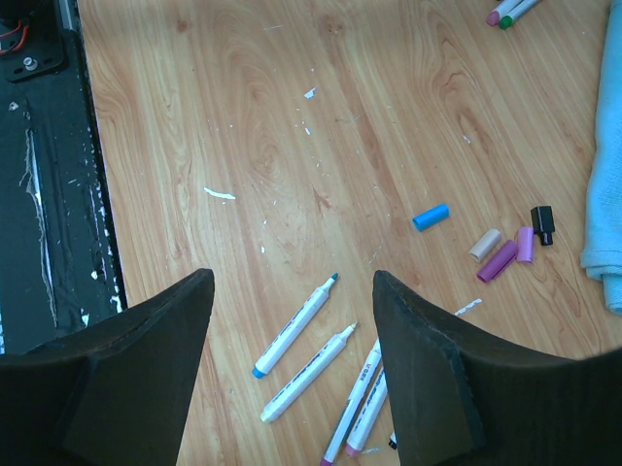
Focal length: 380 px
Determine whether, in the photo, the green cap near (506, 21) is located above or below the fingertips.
above
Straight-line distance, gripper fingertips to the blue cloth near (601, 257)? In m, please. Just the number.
0.277
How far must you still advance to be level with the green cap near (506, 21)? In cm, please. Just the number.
31.8
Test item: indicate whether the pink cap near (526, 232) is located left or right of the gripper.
right
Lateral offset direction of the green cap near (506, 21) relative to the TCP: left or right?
right
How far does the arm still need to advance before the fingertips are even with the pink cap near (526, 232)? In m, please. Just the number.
0.126
